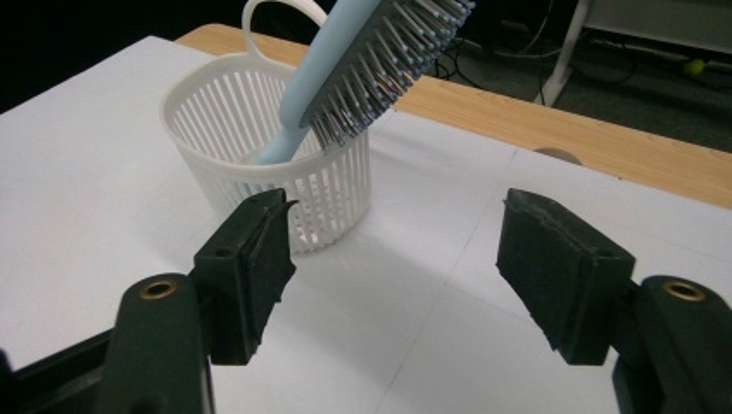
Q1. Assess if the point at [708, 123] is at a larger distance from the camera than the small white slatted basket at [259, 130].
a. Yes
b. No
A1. a

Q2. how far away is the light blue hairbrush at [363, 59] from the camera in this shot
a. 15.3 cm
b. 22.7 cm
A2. a

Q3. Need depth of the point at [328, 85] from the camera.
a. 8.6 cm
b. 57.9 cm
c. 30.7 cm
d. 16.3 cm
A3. d

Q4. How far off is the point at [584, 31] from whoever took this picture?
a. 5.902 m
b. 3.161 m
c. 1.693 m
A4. c

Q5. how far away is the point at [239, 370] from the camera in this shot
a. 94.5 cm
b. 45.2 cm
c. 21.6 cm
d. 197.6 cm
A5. c

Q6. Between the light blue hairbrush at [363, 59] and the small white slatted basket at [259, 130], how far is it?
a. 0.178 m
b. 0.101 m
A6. a

